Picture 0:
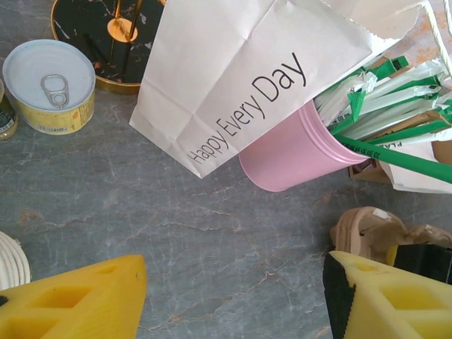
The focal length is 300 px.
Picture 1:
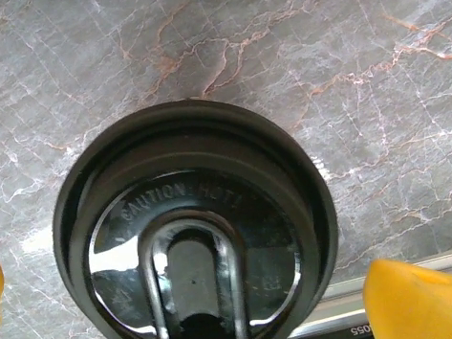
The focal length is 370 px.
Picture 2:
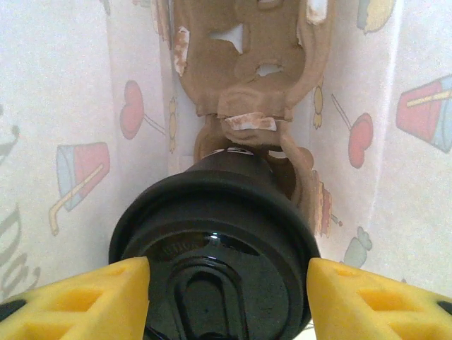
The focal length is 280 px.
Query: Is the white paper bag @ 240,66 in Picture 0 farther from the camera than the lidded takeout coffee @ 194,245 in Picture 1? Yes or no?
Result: yes
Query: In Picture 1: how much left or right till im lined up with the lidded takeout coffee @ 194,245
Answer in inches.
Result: right by 0.1
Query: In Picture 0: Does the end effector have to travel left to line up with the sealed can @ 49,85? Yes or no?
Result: yes
